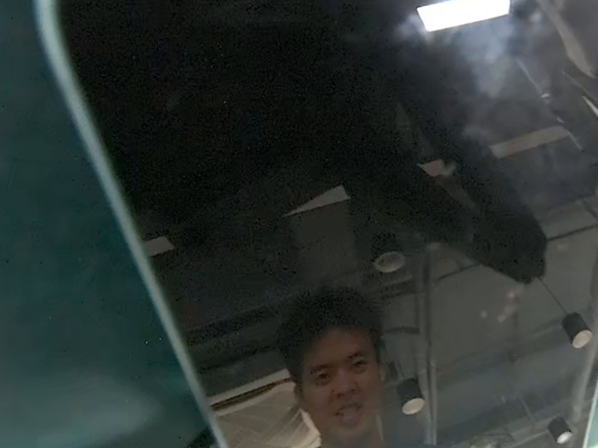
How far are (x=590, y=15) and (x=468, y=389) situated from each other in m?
0.065

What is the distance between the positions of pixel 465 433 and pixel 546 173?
5.4 cm

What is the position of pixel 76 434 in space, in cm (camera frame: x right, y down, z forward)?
(-3.1, 2.9, 10.5)

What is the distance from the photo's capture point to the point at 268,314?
83 mm

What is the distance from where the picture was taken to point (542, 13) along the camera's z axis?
0.202 ft

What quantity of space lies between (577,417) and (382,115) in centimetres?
8.4

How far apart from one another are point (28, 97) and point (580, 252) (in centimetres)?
7.8

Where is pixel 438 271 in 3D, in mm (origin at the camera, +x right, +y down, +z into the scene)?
(21, 6, 84)

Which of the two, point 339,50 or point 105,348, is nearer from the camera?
point 339,50

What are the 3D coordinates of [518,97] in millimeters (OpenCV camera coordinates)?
(28, -15, 68)

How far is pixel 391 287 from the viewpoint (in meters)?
0.084

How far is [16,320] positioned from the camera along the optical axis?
89 mm

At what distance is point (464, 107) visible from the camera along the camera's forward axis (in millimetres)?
68

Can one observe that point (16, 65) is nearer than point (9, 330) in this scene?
Yes

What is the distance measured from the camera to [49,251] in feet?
0.273

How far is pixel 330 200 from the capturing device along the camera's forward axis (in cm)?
7.4

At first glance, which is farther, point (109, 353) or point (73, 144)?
point (109, 353)

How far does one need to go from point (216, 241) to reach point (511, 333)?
0.053 m

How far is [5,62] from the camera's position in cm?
6.8

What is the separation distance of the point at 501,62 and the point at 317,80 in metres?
0.022

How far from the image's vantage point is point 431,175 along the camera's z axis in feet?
0.241
